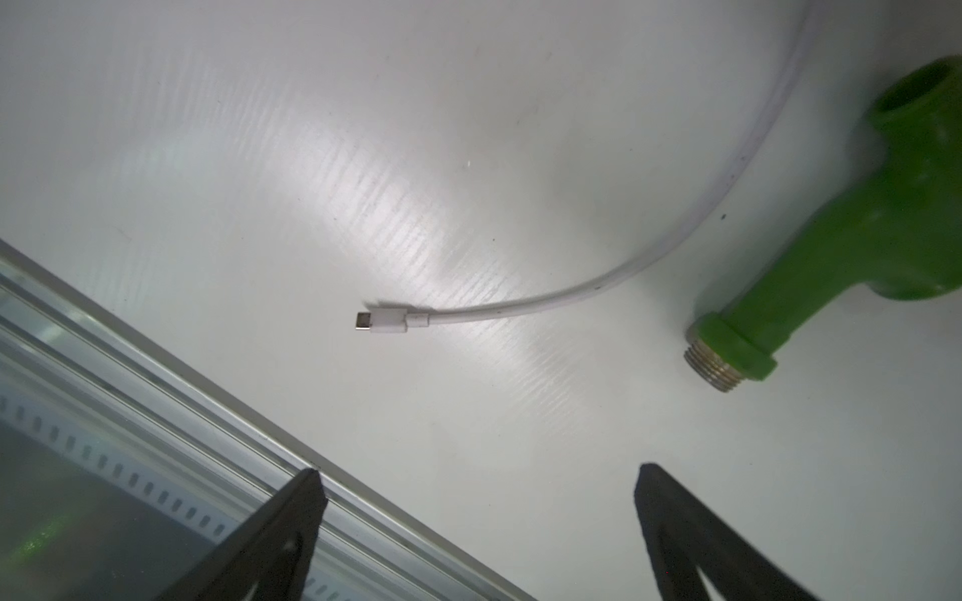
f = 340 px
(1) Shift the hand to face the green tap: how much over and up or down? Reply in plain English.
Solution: Needs 12.0 centimetres right and 6.0 centimetres up to point at the green tap.
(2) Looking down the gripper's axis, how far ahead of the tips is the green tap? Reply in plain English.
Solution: The green tap: 3.9 centimetres.
